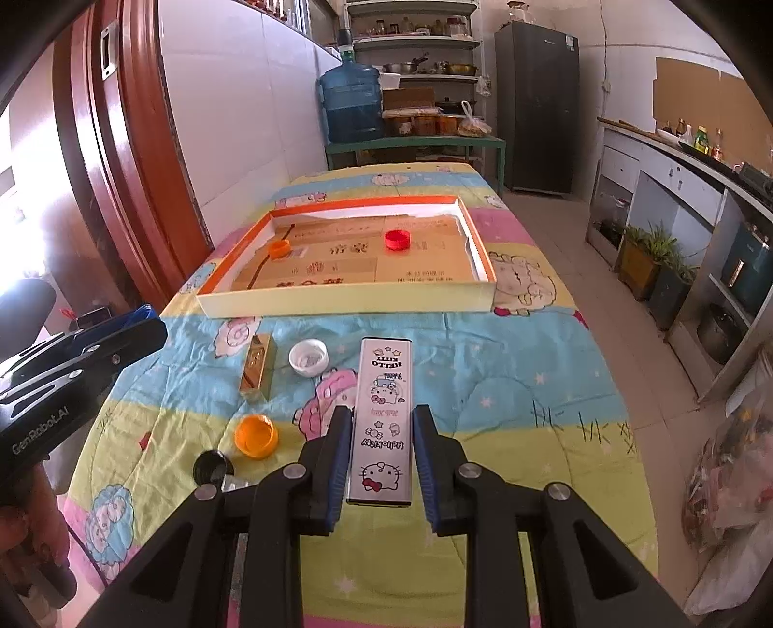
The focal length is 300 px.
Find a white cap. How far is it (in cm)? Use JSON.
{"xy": [309, 356], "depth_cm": 23.3}
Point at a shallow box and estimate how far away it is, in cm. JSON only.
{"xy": [348, 297], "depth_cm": 25.9}
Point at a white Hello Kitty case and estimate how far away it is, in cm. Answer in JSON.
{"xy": [383, 421], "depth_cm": 11.8}
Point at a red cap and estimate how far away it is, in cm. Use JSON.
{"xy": [397, 239], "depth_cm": 35.0}
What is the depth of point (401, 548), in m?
0.13
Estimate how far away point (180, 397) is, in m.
0.22
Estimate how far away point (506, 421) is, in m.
0.18
